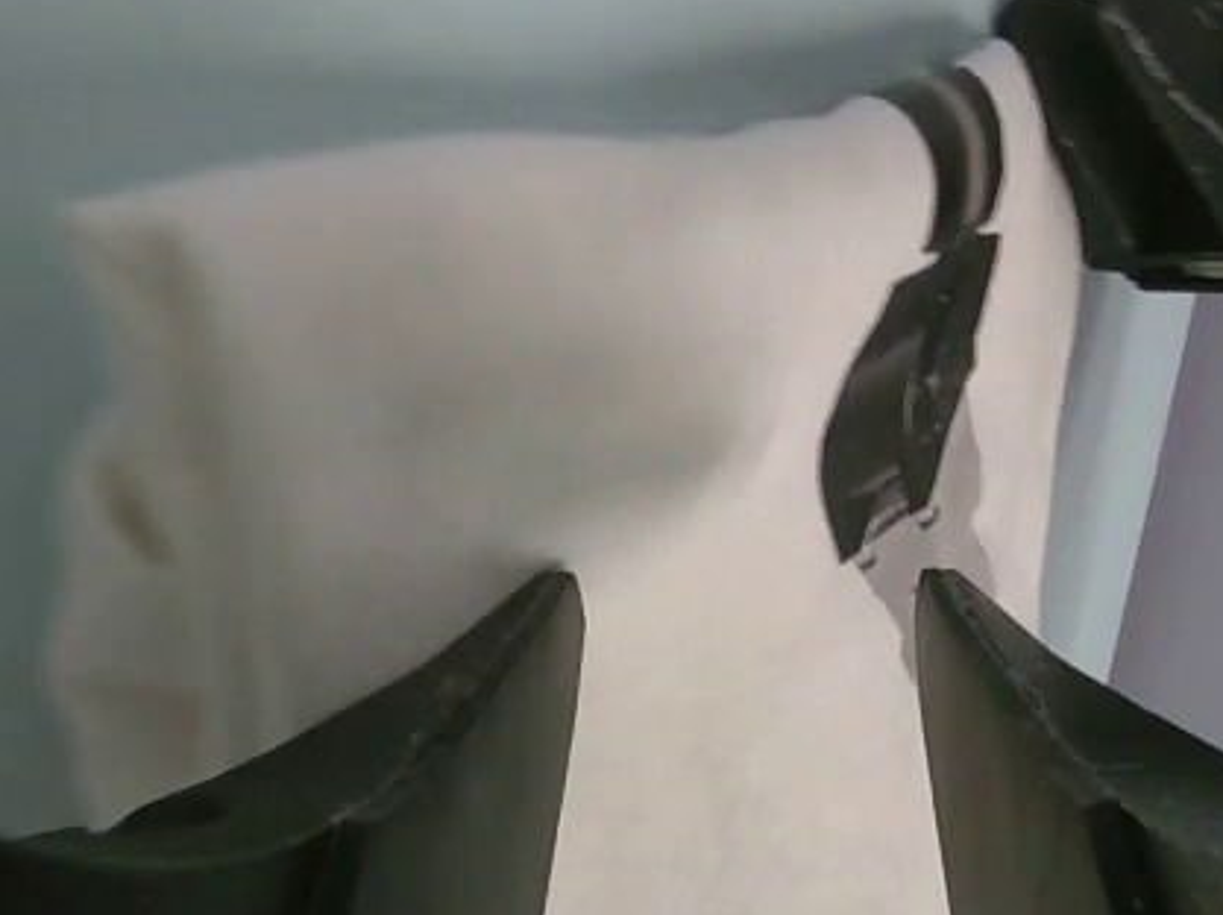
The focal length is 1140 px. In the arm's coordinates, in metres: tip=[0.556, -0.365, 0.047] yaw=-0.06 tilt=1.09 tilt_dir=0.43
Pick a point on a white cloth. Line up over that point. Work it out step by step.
White cloth: at (482, 394)
Spot straight below the gripper: (666, 564)
Error right in the picture ≈ -0.026 m
Error up in the picture ≈ 0.033 m
Picture right, in the arm's axes = (cos(yaw), sin(yaw)) = (cos(-0.06), sin(-0.06)) = (0.998, -0.060)
Picture up, in the arm's axes = (-sin(yaw), cos(yaw)) = (0.060, 0.998)
Move = error right · picture right + error up · picture up = -0.026 · (0.998, -0.060) + 0.033 · (0.060, 0.998) = (-0.024, 0.034) m
New position = tip + move = (0.556, -0.365) + (-0.024, 0.034) = (0.532, -0.331) m
Length of the move = √((-0.024)² + 0.034²) = 0.042 m
Lined up before moving (within 0.02 m)? 0.042 ≥ 0.02, so no
